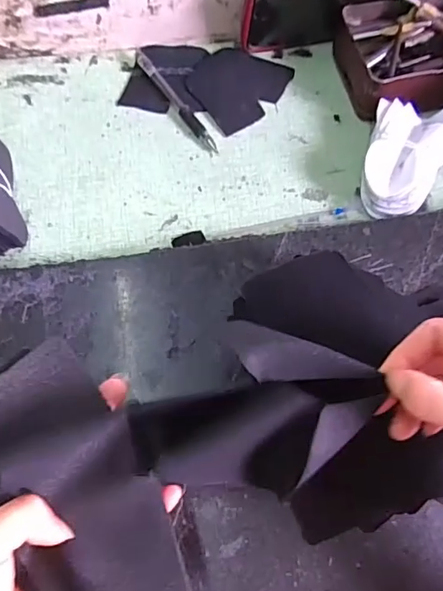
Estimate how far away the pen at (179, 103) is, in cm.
45.2
